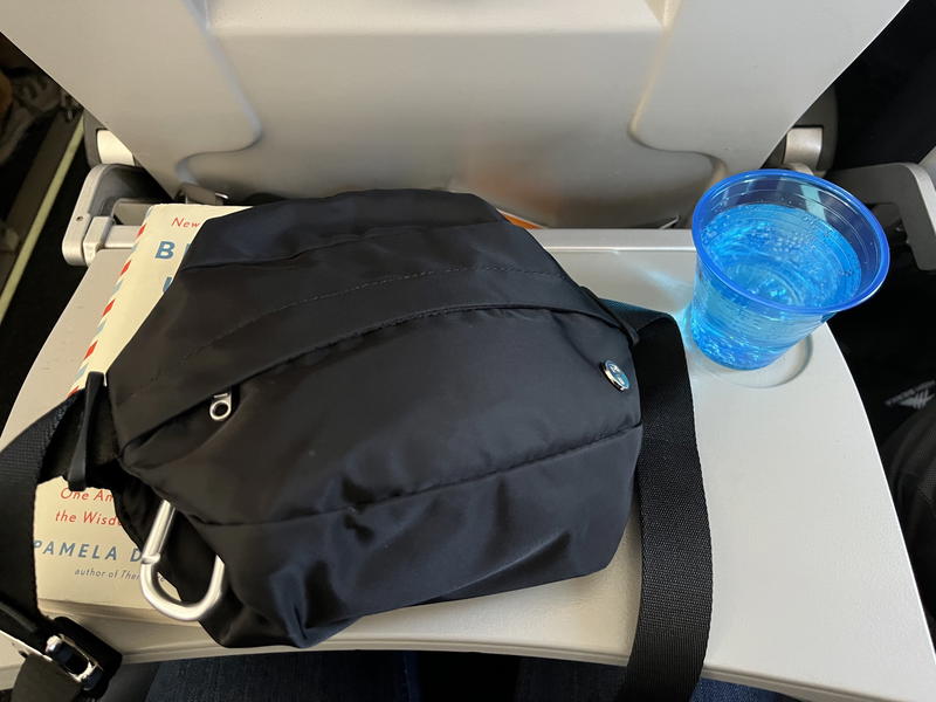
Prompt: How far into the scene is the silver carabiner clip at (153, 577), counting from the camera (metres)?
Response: 0.340 meters.

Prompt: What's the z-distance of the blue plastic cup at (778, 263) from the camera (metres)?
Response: 0.449 meters.

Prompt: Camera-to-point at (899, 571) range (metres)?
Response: 0.390 meters.

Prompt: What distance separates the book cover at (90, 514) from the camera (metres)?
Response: 0.392 meters.

